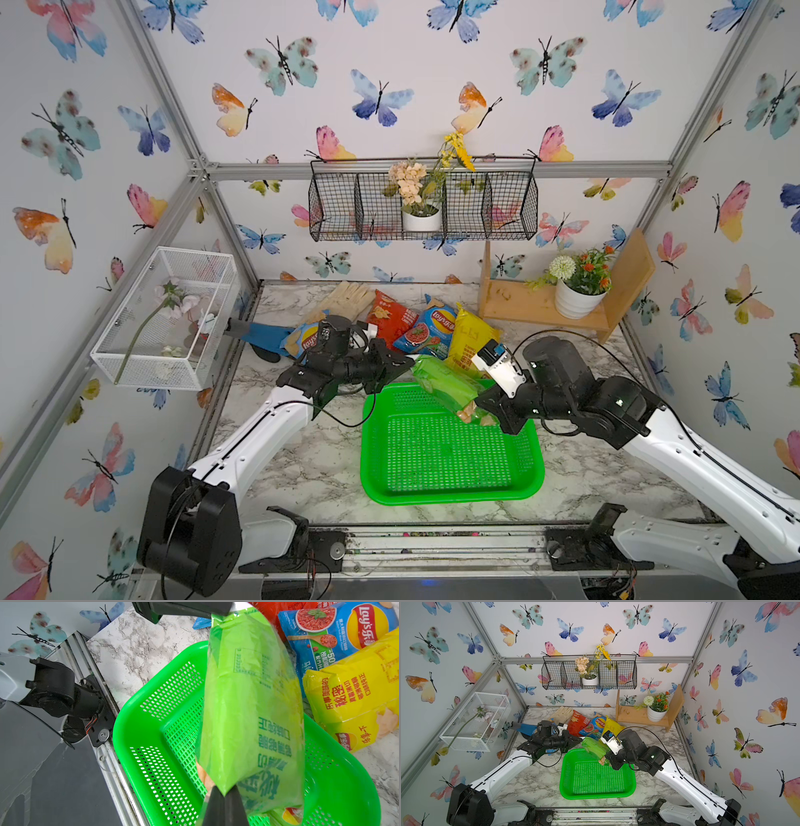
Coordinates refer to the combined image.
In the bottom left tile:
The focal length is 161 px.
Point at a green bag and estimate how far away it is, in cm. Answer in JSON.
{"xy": [250, 701], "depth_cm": 9.5}
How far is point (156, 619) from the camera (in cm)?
17.5
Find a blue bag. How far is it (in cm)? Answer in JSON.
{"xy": [342, 629], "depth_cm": 28.9}
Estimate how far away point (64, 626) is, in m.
0.515
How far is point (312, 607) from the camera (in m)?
0.332
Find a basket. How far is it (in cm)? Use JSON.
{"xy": [123, 724], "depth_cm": 28.8}
